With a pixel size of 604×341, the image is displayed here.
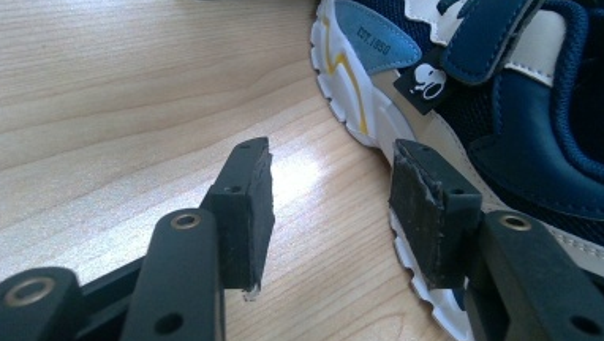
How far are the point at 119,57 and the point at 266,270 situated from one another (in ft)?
0.364

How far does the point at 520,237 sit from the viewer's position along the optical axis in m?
0.066

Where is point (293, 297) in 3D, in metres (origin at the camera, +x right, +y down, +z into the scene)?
(-0.003, 0.047, 0.128)

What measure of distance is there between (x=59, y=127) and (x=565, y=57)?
0.548ft

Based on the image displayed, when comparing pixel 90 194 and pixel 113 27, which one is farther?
pixel 113 27

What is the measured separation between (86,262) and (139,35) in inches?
4.08

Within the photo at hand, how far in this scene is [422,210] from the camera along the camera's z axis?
0.279 feet

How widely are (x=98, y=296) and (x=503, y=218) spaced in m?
0.083

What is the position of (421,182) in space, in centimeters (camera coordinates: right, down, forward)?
(3.0, 0.3, 8.6)

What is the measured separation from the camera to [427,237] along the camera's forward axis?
8.3 cm

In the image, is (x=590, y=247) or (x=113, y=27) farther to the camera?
(x=113, y=27)

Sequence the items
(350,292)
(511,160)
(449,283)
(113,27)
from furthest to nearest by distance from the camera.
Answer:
(113,27), (350,292), (511,160), (449,283)

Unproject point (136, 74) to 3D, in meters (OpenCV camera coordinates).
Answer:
(-0.071, -0.041, 0.149)

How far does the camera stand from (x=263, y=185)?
0.095m

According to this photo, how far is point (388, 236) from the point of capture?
0.154 meters

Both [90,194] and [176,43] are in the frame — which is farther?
[176,43]

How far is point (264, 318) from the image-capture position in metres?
0.121

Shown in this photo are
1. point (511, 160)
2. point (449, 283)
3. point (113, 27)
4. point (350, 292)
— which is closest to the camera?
point (449, 283)

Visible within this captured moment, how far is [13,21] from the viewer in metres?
0.141

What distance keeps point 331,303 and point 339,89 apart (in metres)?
0.100

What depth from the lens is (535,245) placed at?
0.208 feet

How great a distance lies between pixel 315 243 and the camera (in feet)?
0.461

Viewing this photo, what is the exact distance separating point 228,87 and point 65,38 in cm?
6.9
